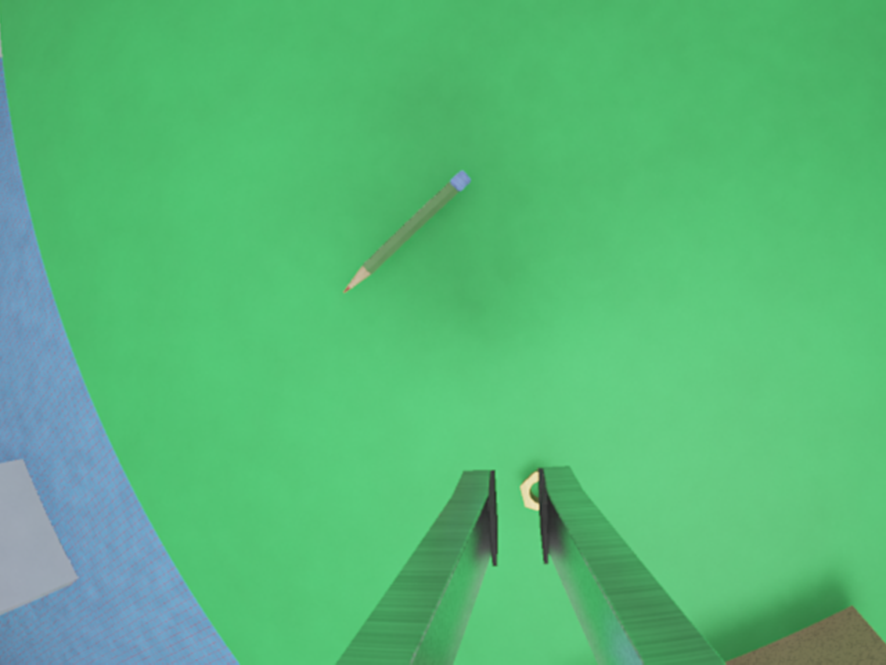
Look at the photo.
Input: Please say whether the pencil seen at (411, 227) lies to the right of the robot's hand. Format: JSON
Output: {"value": false}
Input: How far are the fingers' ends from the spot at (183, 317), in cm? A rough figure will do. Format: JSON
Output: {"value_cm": 27}
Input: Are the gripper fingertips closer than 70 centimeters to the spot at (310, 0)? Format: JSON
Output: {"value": true}
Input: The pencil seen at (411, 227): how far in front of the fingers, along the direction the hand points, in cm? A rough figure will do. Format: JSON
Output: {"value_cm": 14}
